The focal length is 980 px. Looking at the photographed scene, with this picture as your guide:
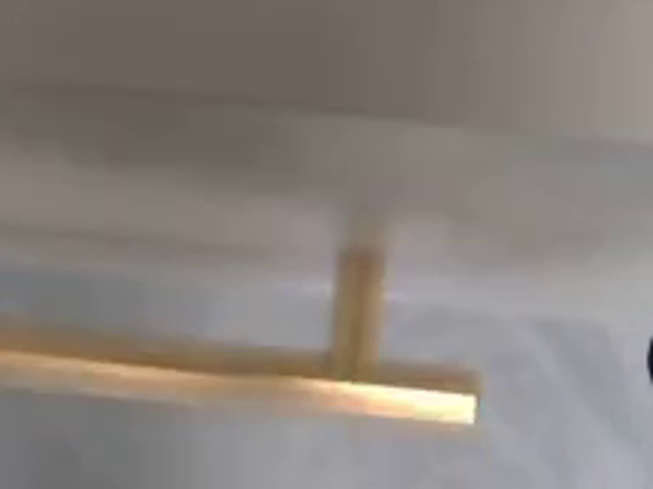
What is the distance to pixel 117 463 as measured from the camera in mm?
611

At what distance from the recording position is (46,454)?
605 millimetres

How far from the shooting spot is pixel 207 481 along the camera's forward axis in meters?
0.620

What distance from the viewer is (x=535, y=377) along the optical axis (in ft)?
2.052
